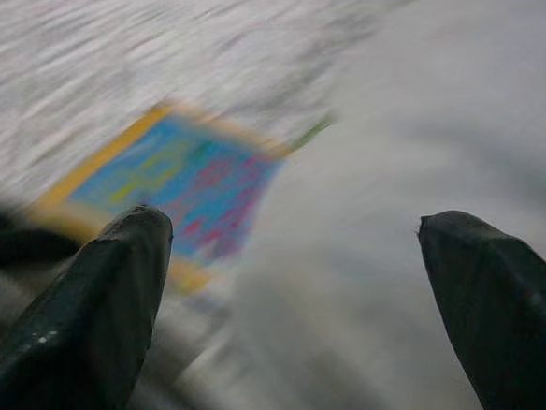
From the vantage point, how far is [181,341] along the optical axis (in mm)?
237

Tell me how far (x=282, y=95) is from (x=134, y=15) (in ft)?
0.867

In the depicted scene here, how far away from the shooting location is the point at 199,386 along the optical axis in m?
0.214

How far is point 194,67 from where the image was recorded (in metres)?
0.444

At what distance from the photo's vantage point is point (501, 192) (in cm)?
13.5

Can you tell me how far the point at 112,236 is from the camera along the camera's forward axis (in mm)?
75

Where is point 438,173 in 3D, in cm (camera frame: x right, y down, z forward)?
(6.6, -1.2, 15.1)

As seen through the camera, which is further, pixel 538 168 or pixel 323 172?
pixel 323 172

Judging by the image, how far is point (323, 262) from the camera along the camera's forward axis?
162 millimetres

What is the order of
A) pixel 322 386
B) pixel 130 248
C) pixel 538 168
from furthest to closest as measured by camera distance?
pixel 322 386 → pixel 538 168 → pixel 130 248

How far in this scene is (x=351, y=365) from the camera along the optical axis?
147mm

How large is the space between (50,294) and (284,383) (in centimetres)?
14.4

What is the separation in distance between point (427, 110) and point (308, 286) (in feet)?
0.318

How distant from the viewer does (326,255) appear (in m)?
0.162

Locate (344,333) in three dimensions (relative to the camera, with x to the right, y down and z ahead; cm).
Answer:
(2.8, 5.1, 15.0)

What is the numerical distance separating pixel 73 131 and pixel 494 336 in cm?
37.6

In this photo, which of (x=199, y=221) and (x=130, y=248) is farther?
(x=199, y=221)

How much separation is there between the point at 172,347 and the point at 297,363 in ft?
0.342

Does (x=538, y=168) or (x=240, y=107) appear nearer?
(x=538, y=168)

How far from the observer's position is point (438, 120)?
0.546 ft

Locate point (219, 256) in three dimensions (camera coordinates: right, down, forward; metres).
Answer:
(-0.039, 0.037, 0.273)

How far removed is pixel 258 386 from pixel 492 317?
15.1 centimetres

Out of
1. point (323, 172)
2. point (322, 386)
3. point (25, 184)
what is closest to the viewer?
point (322, 386)
